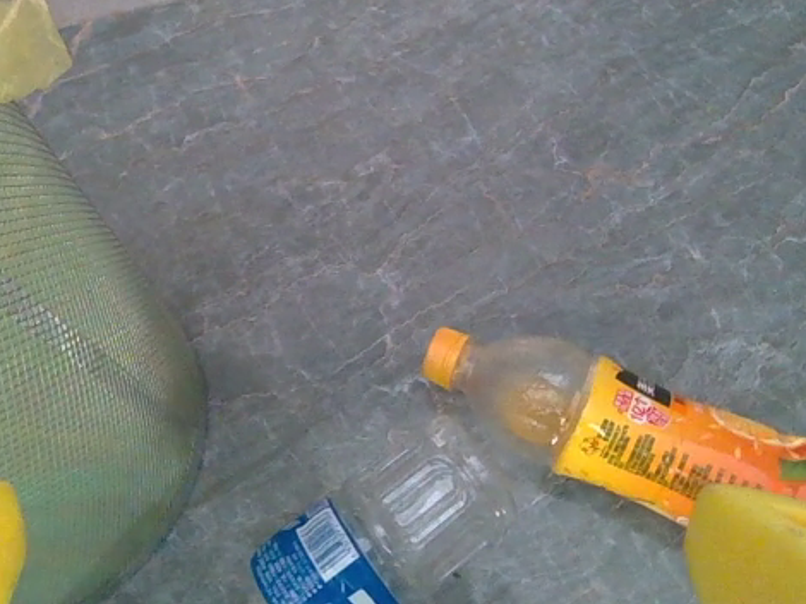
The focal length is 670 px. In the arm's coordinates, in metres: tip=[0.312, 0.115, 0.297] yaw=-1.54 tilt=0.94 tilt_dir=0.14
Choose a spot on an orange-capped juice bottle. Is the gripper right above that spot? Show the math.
Orange-capped juice bottle: at (638, 431)
Where the gripper would land: (442, 584)
Offset right in the picture ~ 0.095 m
Offset up in the picture ~ 0.061 m
Picture right, in the arm's axes = (cos(yaw), sin(yaw)) = (cos(-1.54), sin(-1.54)) = (0.031, -1.000)
Picture up, in the arm's axes = (-sin(yaw), cos(yaw)) = (1.000, 0.031)
Move = offset right * picture right + offset up * picture up = 0.095 * (0.031, -1.000) + 0.061 * (1.000, 0.031) = (0.064, -0.093) m
Goal = tip + move = (0.312, 0.115) + (0.064, -0.093) = (0.376, 0.022) m
Distance to move = sqrt(0.064**2 + (-0.093)**2) = 0.113 m
Lined up (within 0.02 m)? 0.113 >= 0.02, so no
